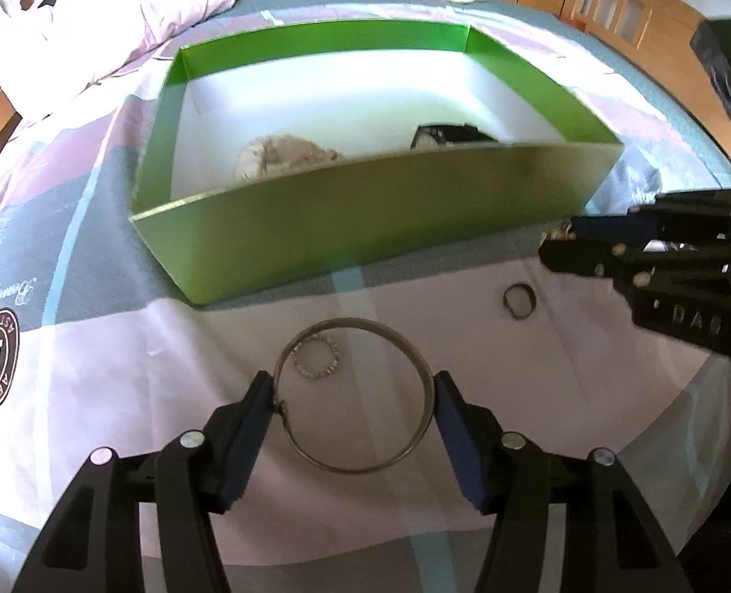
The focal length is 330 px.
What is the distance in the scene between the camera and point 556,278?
0.592ft

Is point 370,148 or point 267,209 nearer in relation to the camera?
point 267,209

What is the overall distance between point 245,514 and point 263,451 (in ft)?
0.102

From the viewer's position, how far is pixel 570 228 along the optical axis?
152 millimetres

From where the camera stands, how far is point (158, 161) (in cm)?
12.5

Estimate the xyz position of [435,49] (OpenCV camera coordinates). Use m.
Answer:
(0.072, -0.242, 0.249)

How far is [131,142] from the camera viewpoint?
0.210m

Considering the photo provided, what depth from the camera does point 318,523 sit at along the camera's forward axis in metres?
0.112

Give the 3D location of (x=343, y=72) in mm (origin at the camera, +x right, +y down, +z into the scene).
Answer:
(-18, -206, 250)

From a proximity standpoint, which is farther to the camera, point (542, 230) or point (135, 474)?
point (542, 230)

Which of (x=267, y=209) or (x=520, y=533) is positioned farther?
(x=267, y=209)

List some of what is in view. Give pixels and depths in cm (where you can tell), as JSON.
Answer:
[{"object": "large thin metal bangle", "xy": [408, 363]}, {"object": "small dark ring", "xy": [518, 301]}, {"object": "small beaded ring", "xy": [318, 361]}, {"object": "white duvet", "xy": [101, 24]}, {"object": "box", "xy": [363, 232], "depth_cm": 14.8}]

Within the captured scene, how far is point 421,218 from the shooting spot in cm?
15.4

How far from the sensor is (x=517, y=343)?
15.9 centimetres

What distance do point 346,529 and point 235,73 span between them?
1.056 ft

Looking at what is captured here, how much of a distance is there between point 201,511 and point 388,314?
0.125m

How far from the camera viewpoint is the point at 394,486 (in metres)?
0.123
